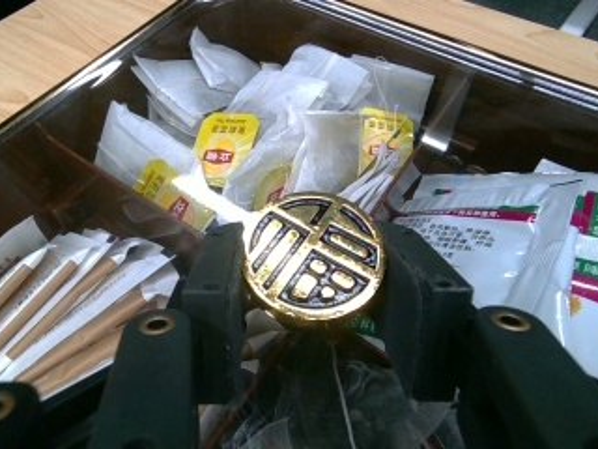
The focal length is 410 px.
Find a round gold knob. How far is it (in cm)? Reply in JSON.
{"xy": [316, 255], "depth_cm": 8.7}
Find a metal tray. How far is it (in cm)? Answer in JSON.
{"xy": [477, 62], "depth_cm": 16.2}
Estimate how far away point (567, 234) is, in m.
0.13
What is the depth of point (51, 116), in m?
0.15
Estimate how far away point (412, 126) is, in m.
0.18
